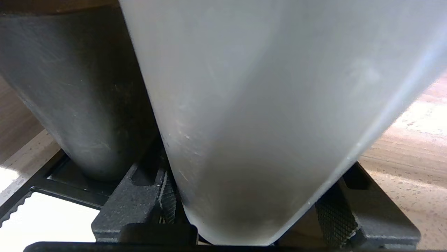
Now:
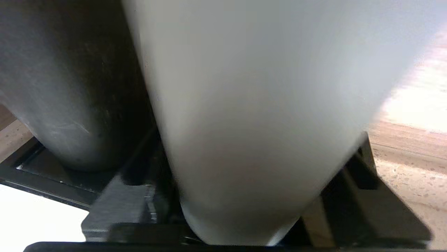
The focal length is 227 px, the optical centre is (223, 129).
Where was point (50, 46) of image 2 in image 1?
[90, 89]
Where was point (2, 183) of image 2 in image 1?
[37, 191]
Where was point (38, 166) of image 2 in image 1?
[65, 176]
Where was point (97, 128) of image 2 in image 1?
[118, 146]
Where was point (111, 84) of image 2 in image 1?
[131, 112]
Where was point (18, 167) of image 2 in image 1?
[48, 177]
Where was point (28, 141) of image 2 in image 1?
[55, 155]
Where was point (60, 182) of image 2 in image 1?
[85, 189]
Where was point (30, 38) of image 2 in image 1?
[78, 85]
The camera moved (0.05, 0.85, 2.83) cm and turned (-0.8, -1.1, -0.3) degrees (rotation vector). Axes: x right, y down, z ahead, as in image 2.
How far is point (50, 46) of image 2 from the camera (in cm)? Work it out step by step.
Same point in image 1: (90, 89)
Lens distortion: small
Corrected for the turn = (90, 89) rotated by (0.8, 1.1, 0.3) degrees = (96, 86)
Shift in x = 96 - 50 = 46 px
Pixels from centre = 96 - 223 = -127 px
Depth = (focal length · move right - pixels from centre · move ahead) / shift = (227 · 0.05 - (-127) · 2.83) / 46 = (11.35 - (-359.41)) / 46 = 370.76 / 46 = 8.1 cm
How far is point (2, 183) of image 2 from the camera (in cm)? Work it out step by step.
Same point in image 1: (37, 191)
Lens distortion: small
Corrected for the turn = (37, 191) rotated by (0.8, 1.1, 0.3) degrees = (45, 186)
Shift in x = 45 - 2 = 43 px
Pixels from centre = 45 - 223 = -178 px
Depth = (focal length · move right - pixels from centre · move ahead) / shift = (227 · 0.05 - (-178) · 2.83) / 43 = (11.35 - (-503.74)) / 43 = 515.09 / 43 = 12.0 cm
